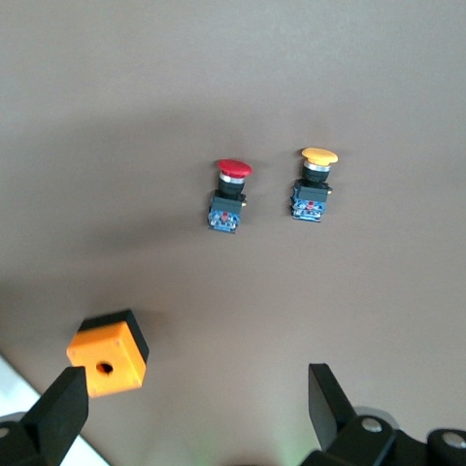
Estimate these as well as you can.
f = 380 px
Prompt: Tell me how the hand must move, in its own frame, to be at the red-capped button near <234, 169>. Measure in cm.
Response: right 2.6, then up 10.1, then forward 25.1

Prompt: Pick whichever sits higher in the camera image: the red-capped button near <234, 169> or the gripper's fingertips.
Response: the red-capped button near <234, 169>

